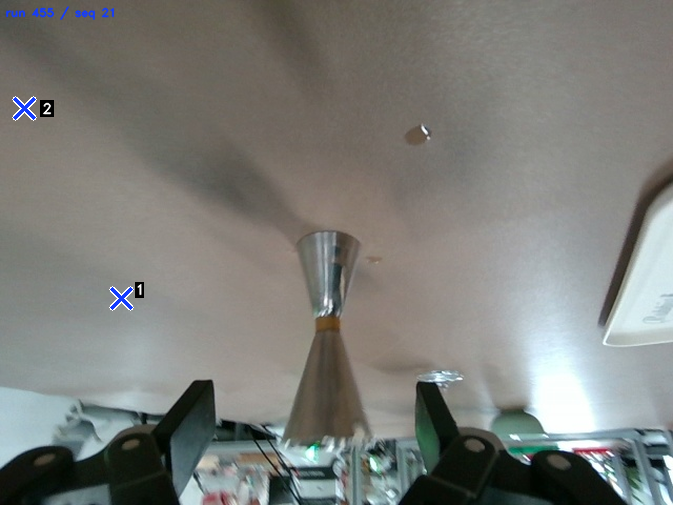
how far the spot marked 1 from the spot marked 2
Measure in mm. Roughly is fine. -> The segment joining the spot marked 1 and the spot marked 2 has a length of 202 mm.
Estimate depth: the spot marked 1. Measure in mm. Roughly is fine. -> From the lens, the spot marked 1 is about 331 mm away.
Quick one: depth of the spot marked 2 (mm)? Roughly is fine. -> Along the camera's viewing axis, the spot marked 2 is 159 mm out.
